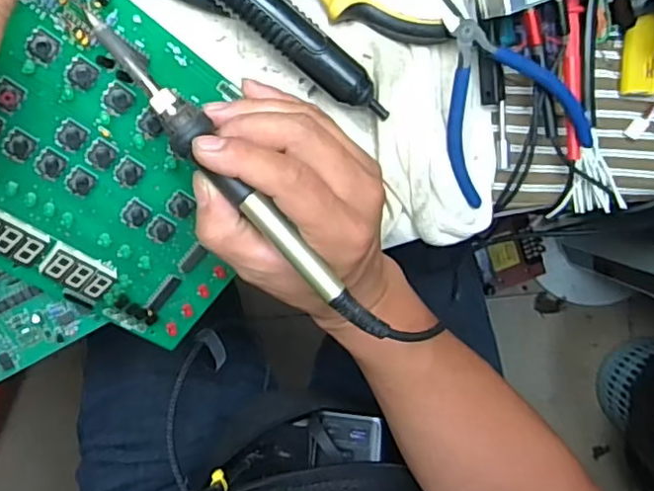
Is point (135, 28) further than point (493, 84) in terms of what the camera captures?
No

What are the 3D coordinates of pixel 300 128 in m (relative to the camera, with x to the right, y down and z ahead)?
(-0.013, -0.056, 0.294)

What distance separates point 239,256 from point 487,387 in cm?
18.9

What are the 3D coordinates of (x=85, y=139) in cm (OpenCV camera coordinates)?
(-12.7, -5.6, 31.3)

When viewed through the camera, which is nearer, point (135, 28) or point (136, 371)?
point (135, 28)

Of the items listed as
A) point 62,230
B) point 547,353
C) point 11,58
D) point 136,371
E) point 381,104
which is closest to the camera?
point 11,58

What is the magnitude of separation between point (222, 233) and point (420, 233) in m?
0.148

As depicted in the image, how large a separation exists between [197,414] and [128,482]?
0.077 meters

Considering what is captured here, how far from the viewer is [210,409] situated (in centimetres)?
53.6

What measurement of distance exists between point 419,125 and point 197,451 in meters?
0.327

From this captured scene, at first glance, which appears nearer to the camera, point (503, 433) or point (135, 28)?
point (135, 28)

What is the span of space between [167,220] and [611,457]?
3.686 feet

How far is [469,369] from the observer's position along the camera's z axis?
39.1 centimetres

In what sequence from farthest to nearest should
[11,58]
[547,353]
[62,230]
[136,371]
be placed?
[547,353] > [136,371] > [62,230] > [11,58]

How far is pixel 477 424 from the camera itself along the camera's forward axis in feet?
1.280

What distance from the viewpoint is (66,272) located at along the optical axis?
13.29 inches

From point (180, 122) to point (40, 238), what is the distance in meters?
0.110

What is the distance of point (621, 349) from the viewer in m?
1.142

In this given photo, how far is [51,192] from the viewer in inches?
12.60

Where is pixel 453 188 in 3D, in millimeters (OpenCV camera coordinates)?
(77, -36, 384)

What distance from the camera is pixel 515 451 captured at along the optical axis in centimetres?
39.4

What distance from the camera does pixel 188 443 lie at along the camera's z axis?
1.698 feet

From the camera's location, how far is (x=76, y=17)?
28.4cm
